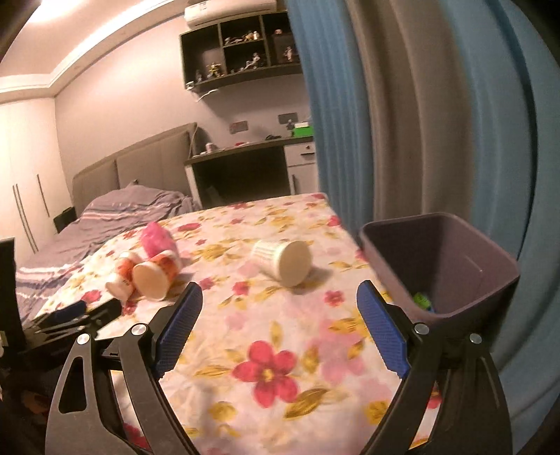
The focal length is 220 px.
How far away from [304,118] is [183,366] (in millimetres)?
2043

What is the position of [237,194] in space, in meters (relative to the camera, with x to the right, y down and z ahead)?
(-0.344, -0.288, 1.782)

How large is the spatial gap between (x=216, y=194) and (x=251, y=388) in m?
1.736

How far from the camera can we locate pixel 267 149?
1.528m

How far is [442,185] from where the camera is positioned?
0.340m

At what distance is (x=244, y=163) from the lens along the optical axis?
5.363 feet

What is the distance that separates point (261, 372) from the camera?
192 mm

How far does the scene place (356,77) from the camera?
0.462 metres

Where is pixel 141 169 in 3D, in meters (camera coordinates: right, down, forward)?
(-1.282, -0.557, 1.679)

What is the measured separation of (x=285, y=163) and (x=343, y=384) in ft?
4.874

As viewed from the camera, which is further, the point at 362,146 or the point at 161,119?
the point at 161,119

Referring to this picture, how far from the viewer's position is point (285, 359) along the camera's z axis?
0.669ft

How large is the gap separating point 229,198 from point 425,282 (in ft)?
5.379

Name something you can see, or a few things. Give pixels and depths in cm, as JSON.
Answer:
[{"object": "purple bin", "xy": [455, 273], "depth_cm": 33.0}, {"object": "white cup", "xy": [284, 261], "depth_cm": 29.4}]

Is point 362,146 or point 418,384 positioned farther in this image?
point 362,146

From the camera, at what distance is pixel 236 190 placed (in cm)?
176.9

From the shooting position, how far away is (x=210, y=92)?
1.408 m
